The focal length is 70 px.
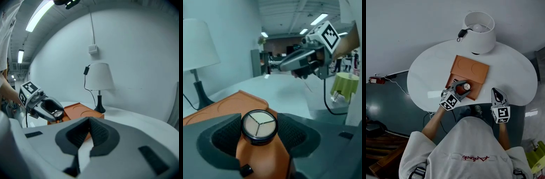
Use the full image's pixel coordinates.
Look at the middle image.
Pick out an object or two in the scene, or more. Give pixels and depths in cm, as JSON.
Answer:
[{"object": "round black compact", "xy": [259, 126], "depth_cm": 8.7}]

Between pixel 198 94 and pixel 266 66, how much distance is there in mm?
1561

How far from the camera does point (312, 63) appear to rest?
0.195m

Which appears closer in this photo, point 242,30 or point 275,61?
point 242,30

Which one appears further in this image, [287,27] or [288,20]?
[287,27]

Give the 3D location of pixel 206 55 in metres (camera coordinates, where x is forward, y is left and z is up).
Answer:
(0.158, 0.200, 0.097)

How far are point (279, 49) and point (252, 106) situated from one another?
16.790ft

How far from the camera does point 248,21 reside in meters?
0.812

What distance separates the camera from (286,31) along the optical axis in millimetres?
3986

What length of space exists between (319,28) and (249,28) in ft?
3.787

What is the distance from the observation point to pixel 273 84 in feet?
1.704

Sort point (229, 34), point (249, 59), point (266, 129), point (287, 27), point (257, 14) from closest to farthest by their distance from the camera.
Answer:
point (266, 129), point (229, 34), point (249, 59), point (257, 14), point (287, 27)

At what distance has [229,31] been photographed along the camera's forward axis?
47.5cm

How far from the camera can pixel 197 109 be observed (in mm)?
231

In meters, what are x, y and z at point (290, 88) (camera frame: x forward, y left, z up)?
(0.453, -0.105, 0.003)

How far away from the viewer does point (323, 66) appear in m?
0.190

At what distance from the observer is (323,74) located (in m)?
0.214

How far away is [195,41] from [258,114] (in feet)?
0.865
